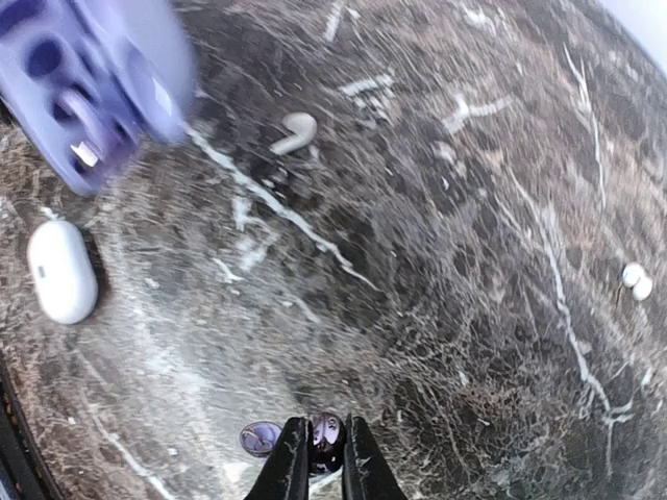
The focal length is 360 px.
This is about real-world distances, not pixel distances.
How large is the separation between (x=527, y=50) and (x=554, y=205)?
15.0 cm

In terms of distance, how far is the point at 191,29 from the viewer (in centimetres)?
23.9

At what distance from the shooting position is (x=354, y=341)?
18.2 centimetres

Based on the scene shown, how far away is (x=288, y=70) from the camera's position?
22.6 centimetres

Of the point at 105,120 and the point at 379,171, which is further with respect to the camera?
the point at 379,171

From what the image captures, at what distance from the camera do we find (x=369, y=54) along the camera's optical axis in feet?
0.759

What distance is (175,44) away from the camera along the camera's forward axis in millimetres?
72

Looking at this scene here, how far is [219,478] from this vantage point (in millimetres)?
161

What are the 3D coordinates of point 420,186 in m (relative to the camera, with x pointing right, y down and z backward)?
(0.057, -0.038, -0.205)

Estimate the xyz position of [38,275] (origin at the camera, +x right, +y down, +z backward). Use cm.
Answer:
(-16.8, 1.4, -16.4)

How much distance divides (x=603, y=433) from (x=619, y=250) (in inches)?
5.08

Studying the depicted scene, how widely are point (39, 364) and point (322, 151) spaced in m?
0.229

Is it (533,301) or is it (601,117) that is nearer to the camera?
(533,301)

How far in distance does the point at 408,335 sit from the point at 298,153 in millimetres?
122

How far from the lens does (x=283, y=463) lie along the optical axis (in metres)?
0.069

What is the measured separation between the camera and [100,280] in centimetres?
18.7

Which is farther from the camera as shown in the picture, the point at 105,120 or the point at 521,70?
the point at 521,70
